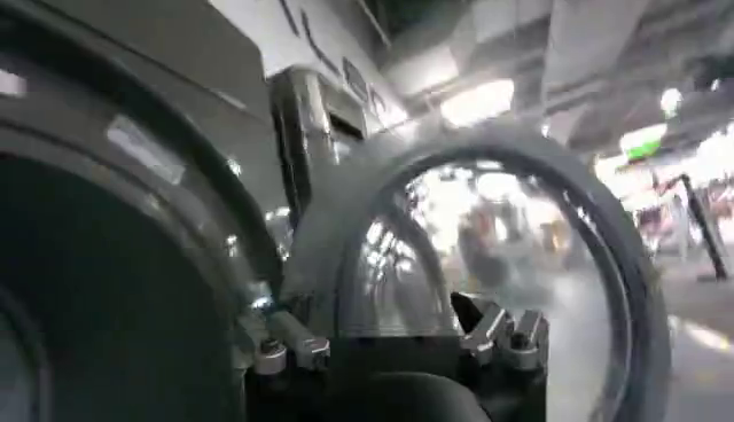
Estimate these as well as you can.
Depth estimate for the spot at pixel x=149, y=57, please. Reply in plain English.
Roughly 0.370 meters.
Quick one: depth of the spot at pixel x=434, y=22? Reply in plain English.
That's 5.142 meters.
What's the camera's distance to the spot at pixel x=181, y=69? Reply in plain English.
It's 0.408 meters away.
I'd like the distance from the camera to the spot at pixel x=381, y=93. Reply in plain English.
Its depth is about 5.097 meters.
